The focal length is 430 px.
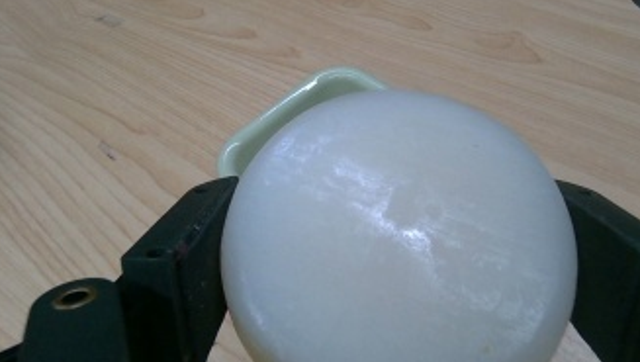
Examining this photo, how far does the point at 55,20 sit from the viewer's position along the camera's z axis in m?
0.335

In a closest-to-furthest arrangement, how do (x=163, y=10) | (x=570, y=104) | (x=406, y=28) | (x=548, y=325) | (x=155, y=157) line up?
(x=548, y=325) → (x=570, y=104) → (x=155, y=157) → (x=406, y=28) → (x=163, y=10)

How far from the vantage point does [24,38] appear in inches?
12.96

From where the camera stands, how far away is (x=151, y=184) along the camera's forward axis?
23.0 cm

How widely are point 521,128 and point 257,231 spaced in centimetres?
17.7

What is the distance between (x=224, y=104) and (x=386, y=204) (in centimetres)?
19.9

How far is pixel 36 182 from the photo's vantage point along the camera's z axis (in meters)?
0.246

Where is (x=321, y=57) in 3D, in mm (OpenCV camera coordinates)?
(2, -75, 261)

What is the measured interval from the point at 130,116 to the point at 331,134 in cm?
21.7

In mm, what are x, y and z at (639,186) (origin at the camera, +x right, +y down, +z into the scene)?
(143, 3, 179)

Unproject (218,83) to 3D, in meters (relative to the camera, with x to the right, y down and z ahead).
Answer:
(-0.061, -0.059, 0.265)

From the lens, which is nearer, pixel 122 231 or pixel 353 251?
pixel 353 251

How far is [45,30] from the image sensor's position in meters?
0.330

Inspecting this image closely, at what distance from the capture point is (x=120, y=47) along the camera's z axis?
0.302 m

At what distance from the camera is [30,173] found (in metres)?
0.252

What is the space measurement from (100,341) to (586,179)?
0.655 feet

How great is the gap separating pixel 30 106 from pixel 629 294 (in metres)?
0.327

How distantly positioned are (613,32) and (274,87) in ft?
0.646

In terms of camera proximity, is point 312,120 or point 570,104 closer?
point 312,120

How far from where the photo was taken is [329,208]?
0.073m

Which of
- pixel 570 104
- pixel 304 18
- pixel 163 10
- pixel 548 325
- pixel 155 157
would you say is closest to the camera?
pixel 548 325

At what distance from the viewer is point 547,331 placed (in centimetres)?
6.4

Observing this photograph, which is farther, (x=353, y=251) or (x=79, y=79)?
(x=79, y=79)
